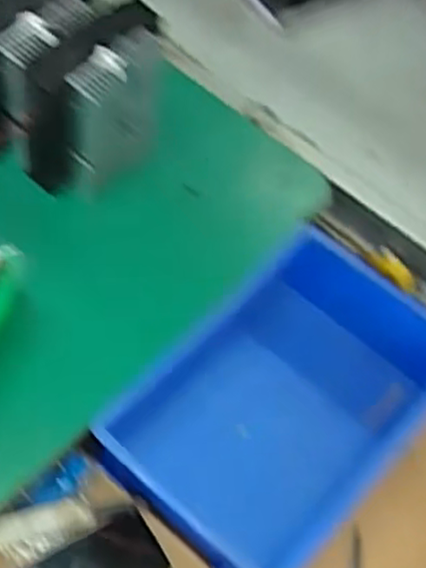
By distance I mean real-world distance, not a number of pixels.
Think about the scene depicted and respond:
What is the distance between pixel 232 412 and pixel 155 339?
0.103m

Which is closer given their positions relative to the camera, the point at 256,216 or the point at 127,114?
the point at 127,114

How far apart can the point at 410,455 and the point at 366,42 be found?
0.461 metres

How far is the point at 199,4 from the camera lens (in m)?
0.877

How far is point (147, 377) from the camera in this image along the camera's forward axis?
2.044 ft

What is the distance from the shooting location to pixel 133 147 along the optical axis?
2.196 ft

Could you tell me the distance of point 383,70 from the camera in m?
0.839

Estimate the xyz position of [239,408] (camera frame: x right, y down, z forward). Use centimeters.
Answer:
(2.5, 12.1, 65.9)

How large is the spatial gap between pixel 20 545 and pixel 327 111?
22.33 inches

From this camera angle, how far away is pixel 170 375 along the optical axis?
0.638m

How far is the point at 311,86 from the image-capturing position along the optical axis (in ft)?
2.714

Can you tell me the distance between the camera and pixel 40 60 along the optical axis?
60.2 cm

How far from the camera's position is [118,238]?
0.667 metres

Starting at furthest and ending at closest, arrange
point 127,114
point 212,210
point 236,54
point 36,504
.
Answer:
point 236,54 > point 212,210 > point 127,114 > point 36,504

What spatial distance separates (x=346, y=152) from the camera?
0.808m

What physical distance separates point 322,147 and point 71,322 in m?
0.350

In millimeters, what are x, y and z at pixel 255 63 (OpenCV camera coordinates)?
(42, -243, 853)

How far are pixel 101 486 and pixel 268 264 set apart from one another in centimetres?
27.0

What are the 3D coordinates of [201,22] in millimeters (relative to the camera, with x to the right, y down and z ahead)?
(-21, -302, 886)

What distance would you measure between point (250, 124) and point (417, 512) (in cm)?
42.7

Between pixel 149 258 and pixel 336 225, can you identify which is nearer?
pixel 149 258

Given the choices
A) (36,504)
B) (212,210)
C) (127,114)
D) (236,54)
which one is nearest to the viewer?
(36,504)

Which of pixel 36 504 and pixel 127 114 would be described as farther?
pixel 127 114
